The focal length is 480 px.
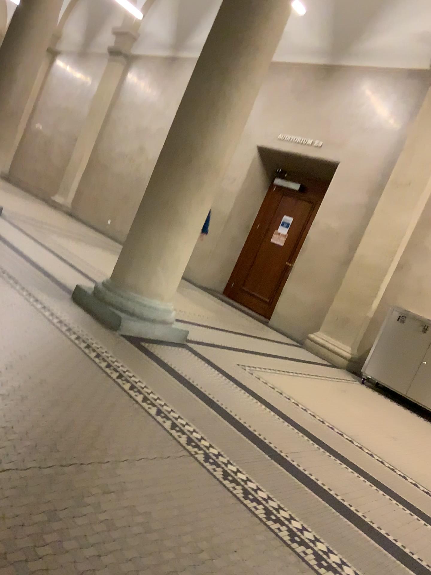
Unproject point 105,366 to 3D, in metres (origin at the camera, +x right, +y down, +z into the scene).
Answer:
(-0.60, 0.46, 2.62)

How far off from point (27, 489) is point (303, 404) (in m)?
2.57

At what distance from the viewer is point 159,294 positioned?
3740 mm

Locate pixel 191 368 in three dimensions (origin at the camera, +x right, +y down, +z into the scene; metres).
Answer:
(-0.16, 0.59, 3.27)

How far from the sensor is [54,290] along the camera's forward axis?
3.70 m

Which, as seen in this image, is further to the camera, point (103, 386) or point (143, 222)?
point (143, 222)

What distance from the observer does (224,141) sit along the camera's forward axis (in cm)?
360

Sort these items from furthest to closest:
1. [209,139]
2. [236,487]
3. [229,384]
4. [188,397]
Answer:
1. [209,139]
2. [229,384]
3. [188,397]
4. [236,487]

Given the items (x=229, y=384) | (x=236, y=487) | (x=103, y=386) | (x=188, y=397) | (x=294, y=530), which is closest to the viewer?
(x=294, y=530)

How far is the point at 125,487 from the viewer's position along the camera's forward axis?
161 cm

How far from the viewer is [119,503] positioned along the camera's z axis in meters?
1.51

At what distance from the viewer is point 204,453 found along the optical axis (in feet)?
6.93

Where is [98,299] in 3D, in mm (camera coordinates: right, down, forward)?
(-872, 131, 3596)

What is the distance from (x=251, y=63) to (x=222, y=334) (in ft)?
7.97

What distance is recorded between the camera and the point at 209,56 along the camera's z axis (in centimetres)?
359

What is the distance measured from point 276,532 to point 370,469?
127 centimetres

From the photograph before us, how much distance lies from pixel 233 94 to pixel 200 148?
461 millimetres

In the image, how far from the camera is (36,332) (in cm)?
265

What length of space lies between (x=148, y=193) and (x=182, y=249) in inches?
19.9

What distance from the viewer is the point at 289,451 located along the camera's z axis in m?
2.57

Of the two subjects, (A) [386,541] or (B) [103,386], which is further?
(B) [103,386]

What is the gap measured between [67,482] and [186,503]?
1.42 ft

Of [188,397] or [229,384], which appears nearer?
[188,397]
